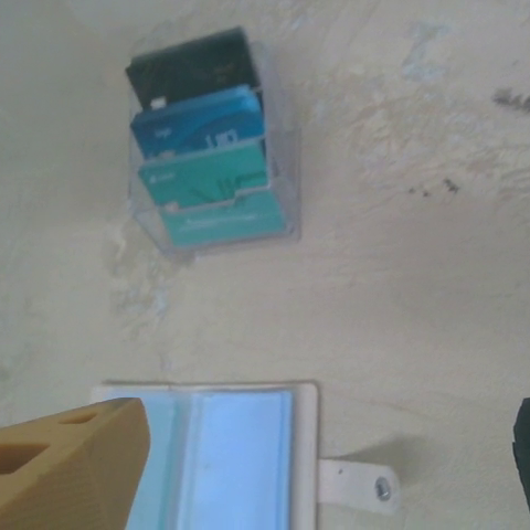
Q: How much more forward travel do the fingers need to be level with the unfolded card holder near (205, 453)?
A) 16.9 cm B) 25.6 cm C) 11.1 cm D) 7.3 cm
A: C
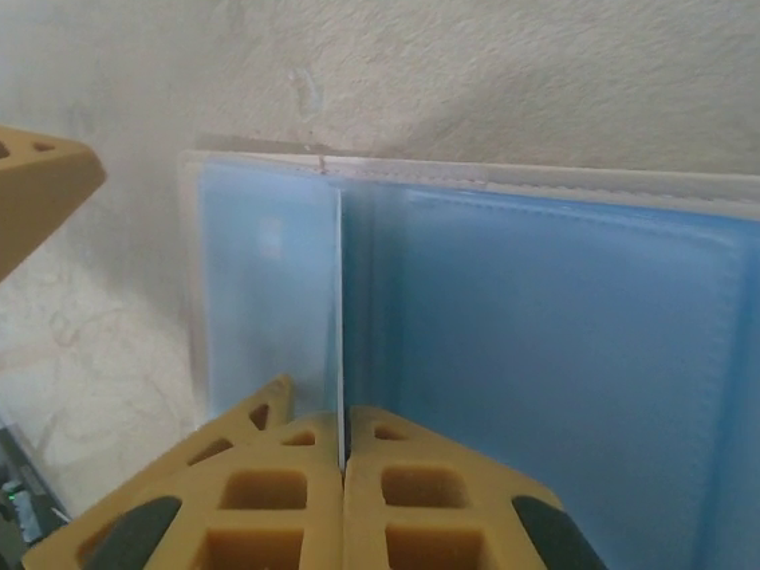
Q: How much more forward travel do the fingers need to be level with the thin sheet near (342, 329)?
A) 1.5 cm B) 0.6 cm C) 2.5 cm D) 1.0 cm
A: C
